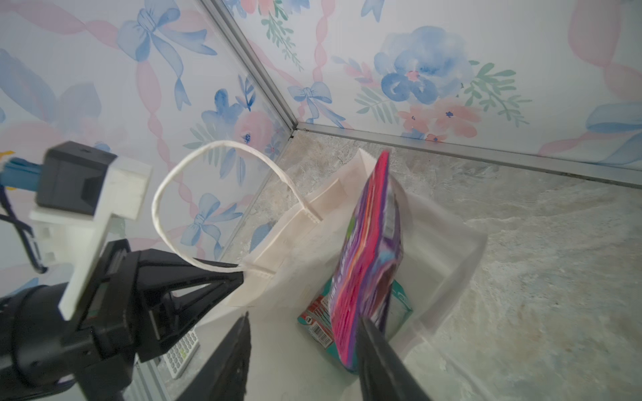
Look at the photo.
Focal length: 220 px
How far off is pixel (513, 157) from whoever took this picture (m)?
It's about 0.399 meters away.
Need the farther of pixel (192, 362) and pixel (170, 304) from the camera.
Pixel (192, 362) is deeper.
Taking depth into account, what's the distance between pixel (551, 12) and pixel (170, 304) (m)?
The distance is about 0.474 meters.
Is it the case that pixel (551, 12) lies farther from the camera than pixel (151, 273)?
Yes
Who's farther from the camera here, pixel (392, 361) or pixel (264, 347)?
Pixel (264, 347), by depth.
Please determine how far apart pixel (513, 157) and pixel (392, 361) are. Measure in m.
Close to 0.489 meters.
